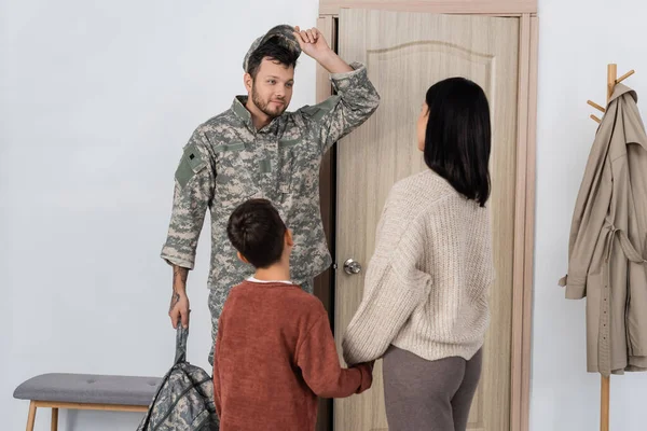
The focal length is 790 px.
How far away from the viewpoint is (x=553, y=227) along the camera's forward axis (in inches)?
127

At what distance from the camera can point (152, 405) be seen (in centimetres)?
232

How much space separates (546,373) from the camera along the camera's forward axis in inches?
127

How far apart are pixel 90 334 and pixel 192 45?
1288 mm

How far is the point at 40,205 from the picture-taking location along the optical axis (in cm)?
332

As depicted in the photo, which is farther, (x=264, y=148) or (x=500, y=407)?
(x=500, y=407)

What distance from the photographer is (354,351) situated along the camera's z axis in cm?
204

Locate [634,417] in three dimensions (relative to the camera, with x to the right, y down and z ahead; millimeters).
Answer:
(1271, 826, 3209)

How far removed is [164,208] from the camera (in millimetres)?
3277

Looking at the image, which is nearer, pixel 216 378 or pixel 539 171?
pixel 216 378

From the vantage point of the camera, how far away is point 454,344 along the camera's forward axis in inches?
78.1

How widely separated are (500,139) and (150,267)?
1.55 meters

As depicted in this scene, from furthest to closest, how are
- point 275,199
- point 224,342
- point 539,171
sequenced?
point 539,171 > point 275,199 > point 224,342

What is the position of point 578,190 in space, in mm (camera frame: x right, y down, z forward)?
(1041, -103, 3205)

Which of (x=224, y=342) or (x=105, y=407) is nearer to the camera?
(x=224, y=342)

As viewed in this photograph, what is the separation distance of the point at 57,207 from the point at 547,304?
6.83 ft

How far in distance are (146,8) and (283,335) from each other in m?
1.81

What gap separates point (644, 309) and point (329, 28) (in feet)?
5.31

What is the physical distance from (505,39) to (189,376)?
6.06 feet

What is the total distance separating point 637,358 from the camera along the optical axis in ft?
9.66

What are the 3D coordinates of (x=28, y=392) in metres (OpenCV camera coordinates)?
(-1.16, 0.70, 3.08)

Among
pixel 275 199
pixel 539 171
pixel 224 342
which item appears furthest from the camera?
pixel 539 171

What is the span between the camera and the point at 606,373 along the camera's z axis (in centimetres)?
292
